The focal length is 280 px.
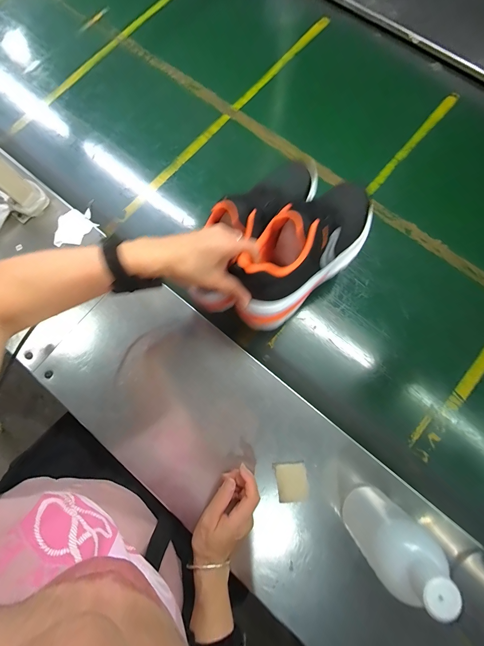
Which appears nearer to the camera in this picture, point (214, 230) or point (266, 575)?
point (214, 230)

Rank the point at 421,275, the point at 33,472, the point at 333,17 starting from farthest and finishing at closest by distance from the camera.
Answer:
the point at 333,17, the point at 421,275, the point at 33,472

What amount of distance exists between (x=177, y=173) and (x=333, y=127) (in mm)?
452

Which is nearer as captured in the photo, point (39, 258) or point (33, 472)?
point (39, 258)

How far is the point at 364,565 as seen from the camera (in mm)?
373

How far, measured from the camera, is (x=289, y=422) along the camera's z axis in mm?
471

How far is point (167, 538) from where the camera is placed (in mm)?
451

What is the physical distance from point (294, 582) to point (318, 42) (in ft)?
3.92

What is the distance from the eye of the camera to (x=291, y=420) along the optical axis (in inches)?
18.50

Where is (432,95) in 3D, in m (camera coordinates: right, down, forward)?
(0.444, -0.532, 0.661)

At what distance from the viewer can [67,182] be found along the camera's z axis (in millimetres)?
627

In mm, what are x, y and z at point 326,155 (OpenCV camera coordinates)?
(231, -458, 774)

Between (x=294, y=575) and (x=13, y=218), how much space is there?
0.88 metres

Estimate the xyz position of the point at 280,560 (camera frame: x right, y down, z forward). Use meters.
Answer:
(0.077, 0.475, 0.565)

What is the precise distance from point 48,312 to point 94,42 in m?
0.81

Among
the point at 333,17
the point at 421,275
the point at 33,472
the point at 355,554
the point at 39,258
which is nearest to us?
the point at 39,258

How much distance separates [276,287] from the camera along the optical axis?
36.6cm

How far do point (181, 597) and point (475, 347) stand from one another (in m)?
0.63

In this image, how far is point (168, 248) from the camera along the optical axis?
32.8 centimetres

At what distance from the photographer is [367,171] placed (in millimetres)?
735

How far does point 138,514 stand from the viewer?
17.51 inches

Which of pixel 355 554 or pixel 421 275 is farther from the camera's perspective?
pixel 421 275

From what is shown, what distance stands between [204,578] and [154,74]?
3.255 ft
